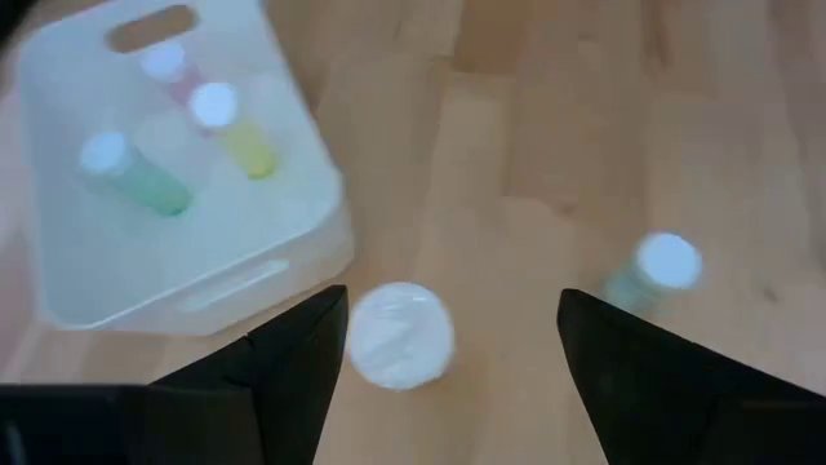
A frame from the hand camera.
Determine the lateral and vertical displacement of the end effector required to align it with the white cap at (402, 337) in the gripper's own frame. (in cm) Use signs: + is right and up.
-1.7, -4.6
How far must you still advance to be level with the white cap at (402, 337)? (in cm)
5.6
